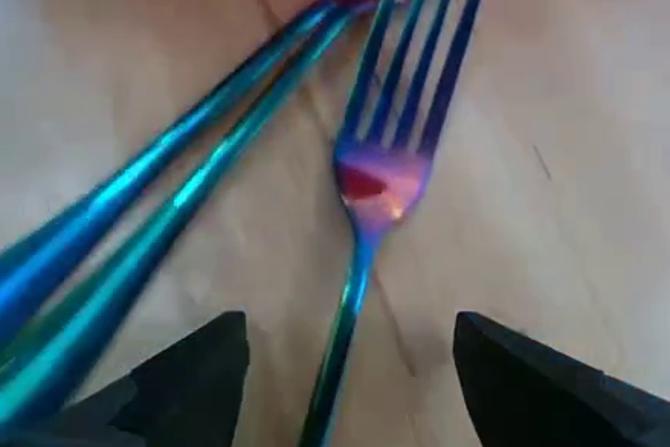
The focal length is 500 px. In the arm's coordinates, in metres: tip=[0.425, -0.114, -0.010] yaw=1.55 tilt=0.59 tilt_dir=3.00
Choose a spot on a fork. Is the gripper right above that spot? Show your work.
Fork: pixel (357, 203)
Where the gripper would land: (356, 333)
Offset right in the picture ≈ -0.001 m
Offset up in the picture ≈ 0.028 m
Picture right, in the arm's axes = (cos(yaw), sin(yaw)) = (cos(1.55), sin(1.55)) = (0.021, 1.000)
Picture up, in the arm's axes = (-sin(yaw), cos(yaw)) = (-1.000, 0.021)
Move = offset right × picture right + offset up × picture up = -0.001 × (0.021, 1.000) + 0.028 × (-1.000, 0.021) = (-0.028, 0.000) m
Goal = tip + move = (0.425, -0.114) + (-0.028, 0.000) = (0.397, -0.114) m
Length of the move = √((-0.028)² + 0.000²) = 0.028 m
Lined up (within 0.02 m)? 0.028 ≥ 0.02, so no
